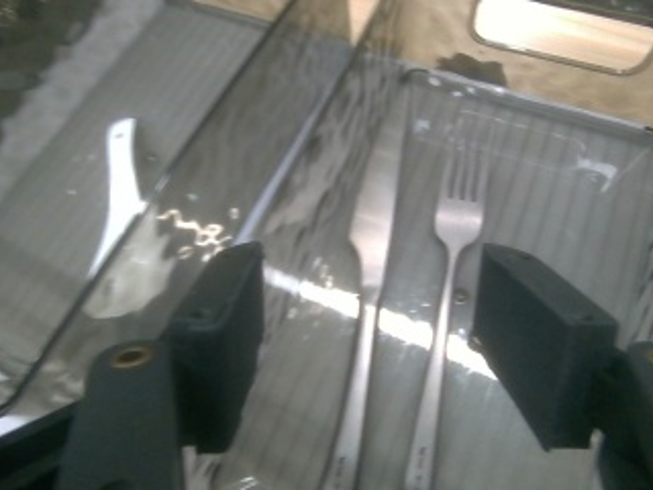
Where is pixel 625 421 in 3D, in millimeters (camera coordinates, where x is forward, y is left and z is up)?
(63, -43, -25)

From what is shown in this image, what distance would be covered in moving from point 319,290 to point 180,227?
0.243ft

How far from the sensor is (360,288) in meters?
0.22

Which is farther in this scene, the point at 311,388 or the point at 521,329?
the point at 311,388

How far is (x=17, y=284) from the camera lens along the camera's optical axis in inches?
9.75

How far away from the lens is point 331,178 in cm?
21.0

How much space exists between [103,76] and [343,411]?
10.48 inches

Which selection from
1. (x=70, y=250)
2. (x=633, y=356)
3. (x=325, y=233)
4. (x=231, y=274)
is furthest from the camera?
(x=70, y=250)

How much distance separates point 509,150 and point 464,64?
58mm

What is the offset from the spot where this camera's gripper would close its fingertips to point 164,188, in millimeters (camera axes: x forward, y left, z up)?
(60, 73, 28)

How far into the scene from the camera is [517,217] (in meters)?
0.23

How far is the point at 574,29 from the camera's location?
0.21 meters

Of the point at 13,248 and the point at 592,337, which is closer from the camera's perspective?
the point at 592,337

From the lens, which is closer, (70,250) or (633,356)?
(633,356)

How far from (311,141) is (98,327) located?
10.8 centimetres

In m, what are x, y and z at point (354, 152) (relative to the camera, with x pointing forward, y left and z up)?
(0.228, -0.014, 0.048)

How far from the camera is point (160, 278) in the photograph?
0.631 ft

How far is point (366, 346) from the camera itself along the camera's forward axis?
0.21 metres

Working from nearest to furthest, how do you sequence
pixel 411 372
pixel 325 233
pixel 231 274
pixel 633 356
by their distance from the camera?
pixel 633 356 < pixel 231 274 < pixel 411 372 < pixel 325 233

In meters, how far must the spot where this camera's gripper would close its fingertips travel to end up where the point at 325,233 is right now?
0.12

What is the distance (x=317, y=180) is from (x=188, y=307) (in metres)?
0.12

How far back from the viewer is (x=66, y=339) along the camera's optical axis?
0.16 meters

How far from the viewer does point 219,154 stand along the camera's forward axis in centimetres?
19.7

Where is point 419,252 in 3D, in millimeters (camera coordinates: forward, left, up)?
(227, -47, -4)

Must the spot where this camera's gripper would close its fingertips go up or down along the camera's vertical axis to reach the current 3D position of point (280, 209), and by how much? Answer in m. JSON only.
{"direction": "up", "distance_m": 0.020}

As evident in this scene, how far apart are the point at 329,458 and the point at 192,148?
5.68 inches

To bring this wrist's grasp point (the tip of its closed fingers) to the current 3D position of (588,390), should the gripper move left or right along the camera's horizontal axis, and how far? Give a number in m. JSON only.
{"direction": "right", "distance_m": 0.033}
